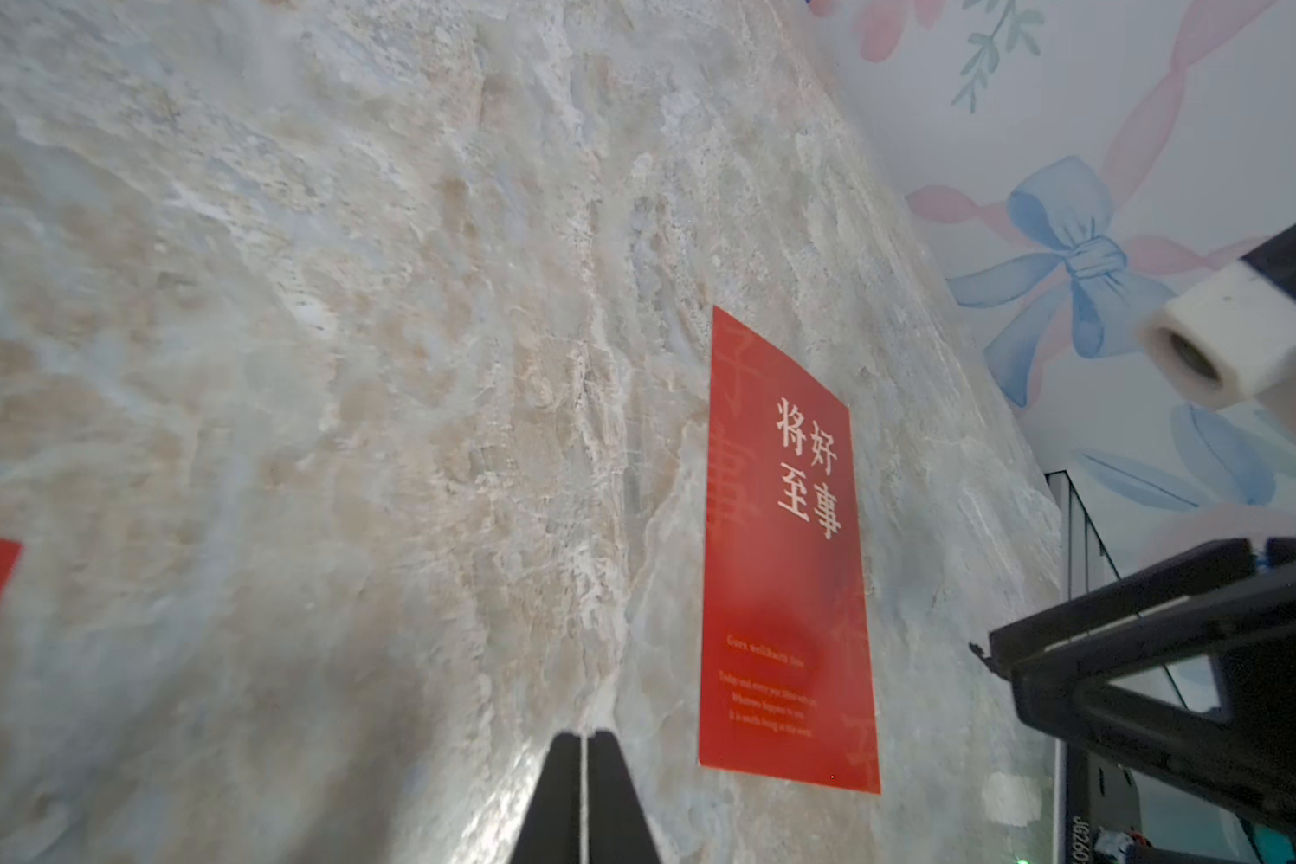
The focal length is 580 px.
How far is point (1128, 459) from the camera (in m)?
0.45
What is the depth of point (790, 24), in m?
0.37
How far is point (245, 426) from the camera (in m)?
0.11
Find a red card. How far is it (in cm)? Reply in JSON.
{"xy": [785, 635], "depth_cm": 19.1}
